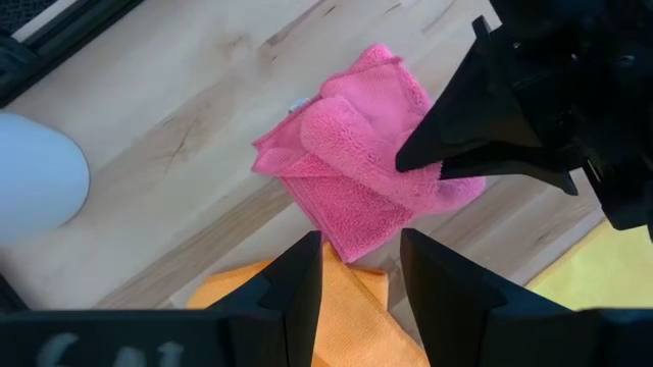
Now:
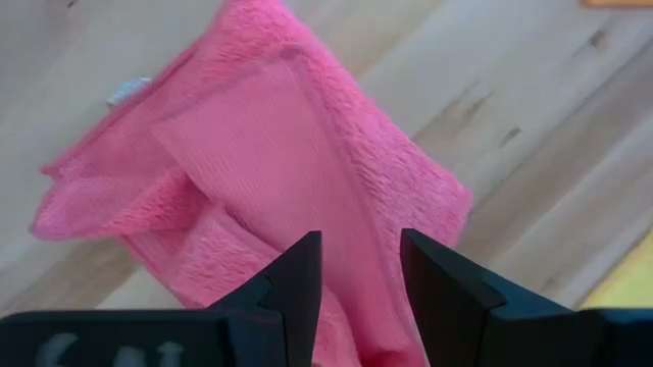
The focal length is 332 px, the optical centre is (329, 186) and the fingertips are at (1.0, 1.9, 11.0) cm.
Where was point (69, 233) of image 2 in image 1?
[270, 171]
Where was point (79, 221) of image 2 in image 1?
[273, 166]
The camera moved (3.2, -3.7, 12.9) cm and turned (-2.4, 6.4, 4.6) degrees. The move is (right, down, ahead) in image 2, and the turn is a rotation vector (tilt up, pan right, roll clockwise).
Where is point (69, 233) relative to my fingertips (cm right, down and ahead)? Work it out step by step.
In image 1: (270, 171)
Lens distortion: small
With the camera's turn undone = (270, 171) rotated by (2.4, -6.4, -4.6) degrees = (229, 163)
Parallax in x = 229 - 69 = 160 px
Pixels from centre = 229 - 329 = -100 px
Depth = (focal length × move right - pixels from centre × move ahead) / parallax = (332 × 3.2 - (-100) × 12.9) / 160 = (1062.4 - (-1290)) / 160 = 2352.4 / 160 = 14.7 cm
Right of the camera ≈ -11.7 cm
Down from the camera ≈ 2.1 cm
From the fingertips = (right, down, depth) - fingertips = (-11.7, 2.1, 14.7) - (1.0, 1.9, 11.0) = (-12.7, 0.2, 3.7) cm
If I closed now, would that point be between the fingertips? no
